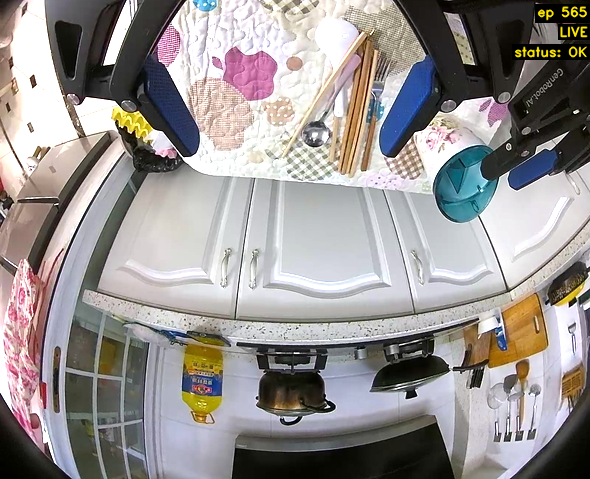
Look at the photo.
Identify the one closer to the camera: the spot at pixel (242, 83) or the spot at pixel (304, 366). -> spot at pixel (242, 83)
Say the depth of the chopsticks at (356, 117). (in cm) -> 30.8
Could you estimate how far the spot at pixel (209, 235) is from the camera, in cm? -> 60.5
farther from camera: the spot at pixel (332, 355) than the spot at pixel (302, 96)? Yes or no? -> Yes.
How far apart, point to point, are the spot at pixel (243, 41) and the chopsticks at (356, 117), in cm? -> 19.5
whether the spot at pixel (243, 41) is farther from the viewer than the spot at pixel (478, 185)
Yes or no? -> No.
